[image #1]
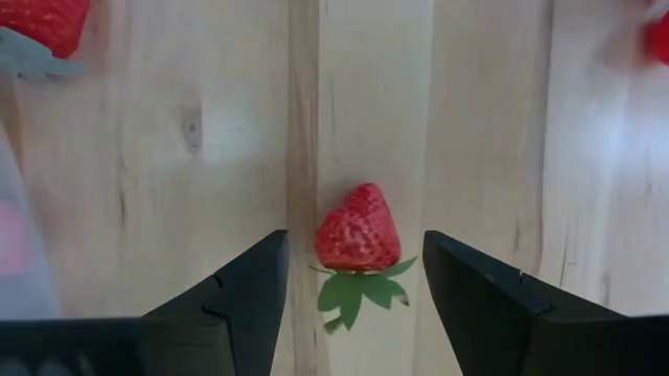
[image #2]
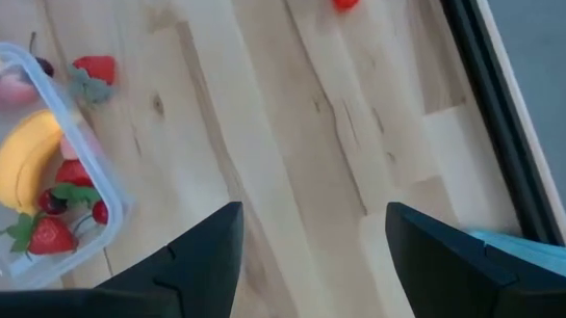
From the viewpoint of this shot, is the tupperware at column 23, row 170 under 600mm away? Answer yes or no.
Yes
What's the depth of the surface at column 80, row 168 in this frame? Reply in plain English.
Roughly 282mm from the viewpoint.
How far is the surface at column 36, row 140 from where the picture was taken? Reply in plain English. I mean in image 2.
278mm from the camera.
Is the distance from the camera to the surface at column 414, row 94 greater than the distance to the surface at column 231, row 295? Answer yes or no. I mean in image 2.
Yes
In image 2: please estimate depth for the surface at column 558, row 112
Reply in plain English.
Maybe 1132mm.
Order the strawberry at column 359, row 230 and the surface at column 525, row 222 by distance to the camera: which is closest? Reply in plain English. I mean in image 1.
I'd say the strawberry at column 359, row 230.
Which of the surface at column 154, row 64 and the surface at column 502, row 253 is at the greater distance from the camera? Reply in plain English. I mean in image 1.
That's the surface at column 502, row 253.
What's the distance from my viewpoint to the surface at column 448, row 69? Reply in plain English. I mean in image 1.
Roughly 134mm from the viewpoint.
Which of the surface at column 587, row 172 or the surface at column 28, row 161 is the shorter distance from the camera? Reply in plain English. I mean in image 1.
The surface at column 28, row 161 is the nearer one.
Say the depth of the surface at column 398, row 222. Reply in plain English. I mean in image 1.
About 143mm.
